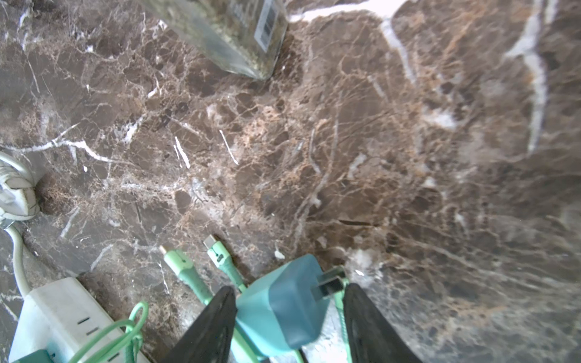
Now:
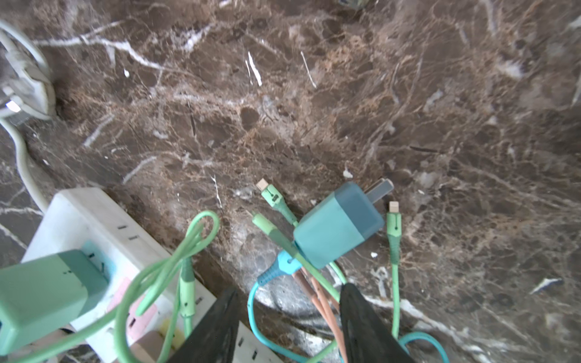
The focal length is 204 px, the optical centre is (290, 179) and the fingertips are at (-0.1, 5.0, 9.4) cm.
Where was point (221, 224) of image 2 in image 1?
[170, 311]
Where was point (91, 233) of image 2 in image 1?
[51, 333]
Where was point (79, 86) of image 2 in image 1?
[54, 184]
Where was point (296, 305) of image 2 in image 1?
out of view
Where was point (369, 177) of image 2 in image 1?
[302, 257]
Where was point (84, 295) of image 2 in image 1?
out of view
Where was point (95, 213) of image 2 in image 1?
[57, 311]
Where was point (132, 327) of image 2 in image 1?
out of view
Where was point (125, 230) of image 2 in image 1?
[86, 323]
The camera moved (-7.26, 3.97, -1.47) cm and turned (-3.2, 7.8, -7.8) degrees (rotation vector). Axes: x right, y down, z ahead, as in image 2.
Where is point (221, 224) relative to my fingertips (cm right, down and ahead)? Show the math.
Match in image 1: (170, 311)
Lens distortion: small
Without the rotation = (170, 311) rotated by (3.2, -7.8, 7.8) degrees = (116, 287)
Disparity in x = 116 - 221 = -105 px
Pixels from centre = 116 - 290 = -174 px
Depth = (focal length * move right - pixels from centre * move ahead) / disparity = (204 * (-7.26) - (-174) * (-1.47)) / (-105) = (-1481.04 - 255.78) / (-105) = -1736.82 / (-105) = 16.5 cm
Right of the camera: about -5.6 cm
Down from the camera: about 3.4 cm
Offset = (right, down, depth) - fingertips = (-5.6, 3.4, 16.5) - (-0.1, 5.0, 9.4) = (-5.5, -1.6, 7.1) cm
Between the fingers? no
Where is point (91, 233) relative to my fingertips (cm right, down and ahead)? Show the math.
Match in image 1: (51, 333)
Lens distortion: small
Without the rotation = (51, 333) rotated by (3.2, -7.8, 7.8) degrees = (-38, 304)
Disparity in x = -38 - 91 = -129 px
Pixels from centre = -38 - 290 = -328 px
Depth = (focal length * move right - pixels from centre * move ahead) / disparity = (204 * (-7.26) - (-328) * (-1.47)) / (-129) = (-1481.04 - 482.16) / (-129) = -1963.2 / (-129) = 15.2 cm
Right of the camera: about -14.9 cm
Down from the camera: about 3.8 cm
Offset = (right, down, depth) - fingertips = (-14.9, 3.8, 15.2) - (-0.1, 5.0, 9.4) = (-14.8, -1.2, 5.8) cm
Between the fingers? no
